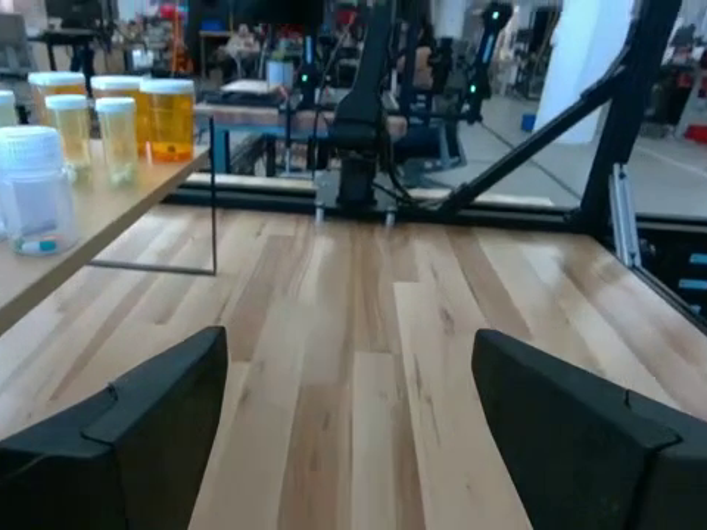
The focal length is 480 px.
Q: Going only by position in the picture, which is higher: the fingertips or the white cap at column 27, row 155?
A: the white cap at column 27, row 155
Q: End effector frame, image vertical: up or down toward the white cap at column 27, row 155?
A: up
